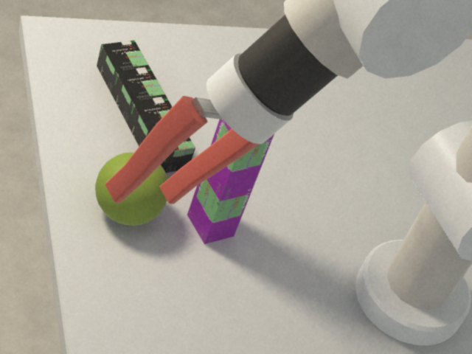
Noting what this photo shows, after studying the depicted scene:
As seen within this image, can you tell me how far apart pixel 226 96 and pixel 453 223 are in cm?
36.7

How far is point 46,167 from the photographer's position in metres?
1.297

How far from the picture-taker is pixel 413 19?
77.9cm

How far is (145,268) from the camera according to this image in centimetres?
123.4

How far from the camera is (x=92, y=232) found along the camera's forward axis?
1.249 metres

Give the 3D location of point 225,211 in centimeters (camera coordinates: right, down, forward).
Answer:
(-1.2, 3.9, 124.5)

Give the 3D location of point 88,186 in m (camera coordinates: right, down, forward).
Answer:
(-0.173, 0.012, 1.294)

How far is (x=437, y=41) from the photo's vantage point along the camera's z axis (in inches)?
31.88

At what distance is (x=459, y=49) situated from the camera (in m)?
1.660

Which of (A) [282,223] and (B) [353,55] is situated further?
(A) [282,223]

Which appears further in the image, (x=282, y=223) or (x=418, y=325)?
(x=282, y=223)

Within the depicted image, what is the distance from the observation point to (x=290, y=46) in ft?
2.711

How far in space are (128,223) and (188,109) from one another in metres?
0.428

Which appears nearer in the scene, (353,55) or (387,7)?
(387,7)

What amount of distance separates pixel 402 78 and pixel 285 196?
0.324 m

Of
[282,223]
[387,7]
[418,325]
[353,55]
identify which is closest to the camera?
[387,7]

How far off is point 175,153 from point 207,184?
9.2 centimetres

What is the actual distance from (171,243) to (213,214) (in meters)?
0.064

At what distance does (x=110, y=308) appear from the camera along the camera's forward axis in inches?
46.69

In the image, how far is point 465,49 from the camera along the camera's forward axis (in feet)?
5.466

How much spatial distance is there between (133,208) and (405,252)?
0.304 meters

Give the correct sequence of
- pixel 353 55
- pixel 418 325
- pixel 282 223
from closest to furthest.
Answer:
pixel 353 55
pixel 418 325
pixel 282 223

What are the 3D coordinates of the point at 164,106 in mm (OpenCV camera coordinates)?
(-87, -86, 1359)
